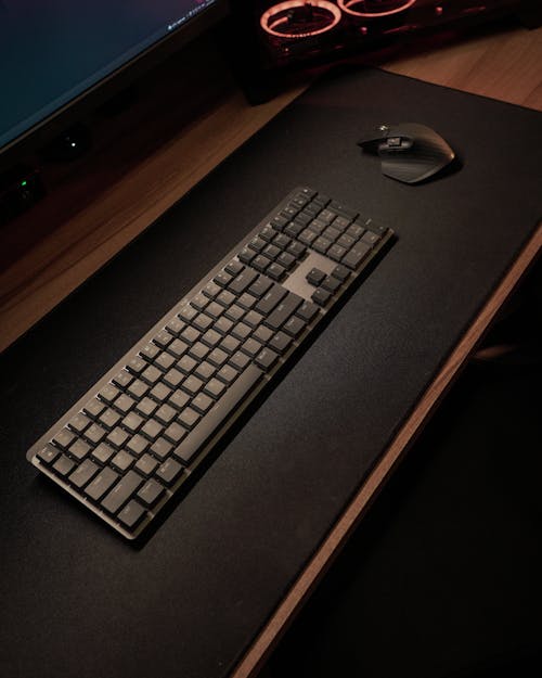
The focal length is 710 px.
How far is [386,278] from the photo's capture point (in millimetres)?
777

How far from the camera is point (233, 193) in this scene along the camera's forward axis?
893 millimetres

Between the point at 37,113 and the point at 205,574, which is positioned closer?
the point at 205,574

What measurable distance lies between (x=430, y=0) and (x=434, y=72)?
0.41ft

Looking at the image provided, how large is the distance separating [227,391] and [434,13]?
2.28 feet

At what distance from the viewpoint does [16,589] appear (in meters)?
0.60

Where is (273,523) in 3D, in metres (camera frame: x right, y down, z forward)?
(0.00, 0.16, 0.62)

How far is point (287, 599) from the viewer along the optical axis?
580 millimetres

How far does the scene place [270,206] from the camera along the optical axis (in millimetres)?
867

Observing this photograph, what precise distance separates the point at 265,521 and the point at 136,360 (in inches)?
8.0

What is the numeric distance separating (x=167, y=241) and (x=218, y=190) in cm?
10

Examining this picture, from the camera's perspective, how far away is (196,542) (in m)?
0.61

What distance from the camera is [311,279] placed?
754 millimetres

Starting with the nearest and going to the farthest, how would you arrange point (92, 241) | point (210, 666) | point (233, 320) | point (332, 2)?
point (210, 666), point (233, 320), point (92, 241), point (332, 2)

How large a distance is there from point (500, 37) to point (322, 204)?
1.49 feet

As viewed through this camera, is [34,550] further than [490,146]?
No

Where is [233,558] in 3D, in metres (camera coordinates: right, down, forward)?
(-0.03, 0.19, 0.60)

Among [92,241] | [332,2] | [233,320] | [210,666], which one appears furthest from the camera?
[332,2]

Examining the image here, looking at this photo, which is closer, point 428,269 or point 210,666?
point 210,666

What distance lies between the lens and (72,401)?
72 cm

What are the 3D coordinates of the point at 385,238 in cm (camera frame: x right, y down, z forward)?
(13, -11, 79)

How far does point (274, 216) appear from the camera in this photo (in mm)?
817

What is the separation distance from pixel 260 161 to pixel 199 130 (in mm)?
117
